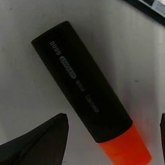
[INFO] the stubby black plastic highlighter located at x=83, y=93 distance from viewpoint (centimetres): 14.0
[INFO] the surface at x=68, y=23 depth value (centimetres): 13.3
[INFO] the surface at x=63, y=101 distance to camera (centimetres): 15.9
